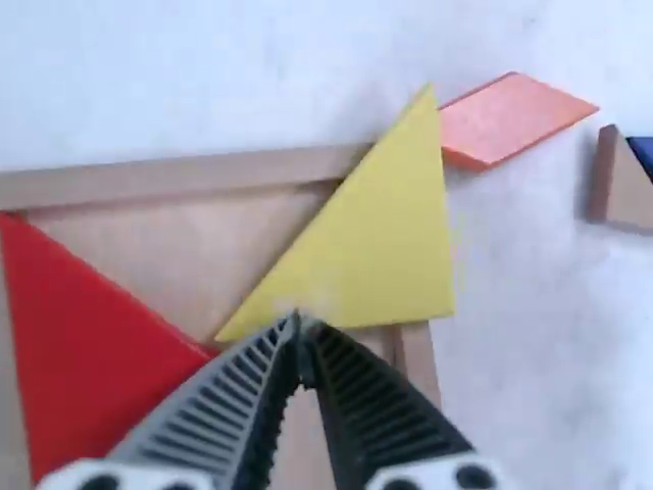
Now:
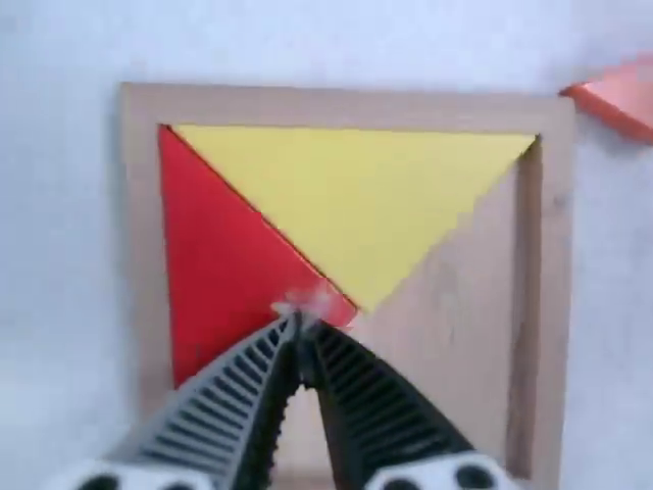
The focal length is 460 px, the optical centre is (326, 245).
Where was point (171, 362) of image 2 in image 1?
[35, 464]
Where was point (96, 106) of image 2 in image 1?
out of view
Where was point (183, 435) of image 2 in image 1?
on the gripper
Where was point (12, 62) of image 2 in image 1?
out of view
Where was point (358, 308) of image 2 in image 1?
hidden
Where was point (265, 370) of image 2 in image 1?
on the gripper
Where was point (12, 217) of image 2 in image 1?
out of view
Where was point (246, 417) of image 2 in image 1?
on the gripper
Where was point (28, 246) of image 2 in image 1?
out of view
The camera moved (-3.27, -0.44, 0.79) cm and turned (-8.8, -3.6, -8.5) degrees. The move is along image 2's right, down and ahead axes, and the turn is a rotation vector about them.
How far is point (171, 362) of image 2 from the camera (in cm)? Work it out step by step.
Match in image 1: (35, 464)
Lens distortion: small
Without the rotation = (35, 464) rotated by (8.8, 3.6, 8.5) degrees = (66, 338)
Shift in x = 66 - 171 = -105 px
Pixels from centre = 66 - 326 = -260 px
Depth = (focal length * move right - pixels from centre * move ahead) / shift = (460 * (-3.27) - (-260) * 0.79) / (-105) = (-1504.2 - (-205.4)) / (-105) = -1298.8 / (-105) = 12.4 cm
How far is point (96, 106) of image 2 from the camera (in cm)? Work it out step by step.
Match in image 1: out of view, so can't triangulate
Depth by eye: about 11.7 cm
